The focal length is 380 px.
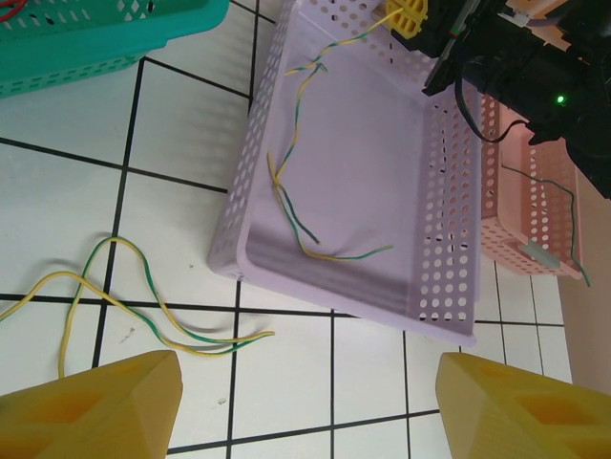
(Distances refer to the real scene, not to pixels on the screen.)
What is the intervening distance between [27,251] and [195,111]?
0.550 ft

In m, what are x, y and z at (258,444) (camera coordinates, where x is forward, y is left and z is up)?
(0.299, 0.036, -0.169)

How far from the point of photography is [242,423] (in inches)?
11.65

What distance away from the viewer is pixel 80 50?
18.6cm

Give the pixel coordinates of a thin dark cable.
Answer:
(574,222)

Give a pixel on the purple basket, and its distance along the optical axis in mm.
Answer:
(382,163), 447 mm

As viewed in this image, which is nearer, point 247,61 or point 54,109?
point 54,109

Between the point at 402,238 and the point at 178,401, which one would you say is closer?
the point at 178,401

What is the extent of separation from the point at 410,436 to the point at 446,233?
0.217 metres

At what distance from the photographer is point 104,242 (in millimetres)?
262

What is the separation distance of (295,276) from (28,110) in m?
0.238

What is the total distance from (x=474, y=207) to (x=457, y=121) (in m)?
0.126

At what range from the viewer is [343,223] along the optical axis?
0.393 metres

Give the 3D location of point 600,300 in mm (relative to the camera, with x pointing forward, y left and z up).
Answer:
(637, -507, -118)

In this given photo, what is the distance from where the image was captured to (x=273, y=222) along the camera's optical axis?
1.134 feet

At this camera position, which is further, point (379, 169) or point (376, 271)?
point (379, 169)

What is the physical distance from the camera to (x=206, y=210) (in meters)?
0.315

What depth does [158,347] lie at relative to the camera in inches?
10.74

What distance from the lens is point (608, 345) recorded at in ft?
2.031
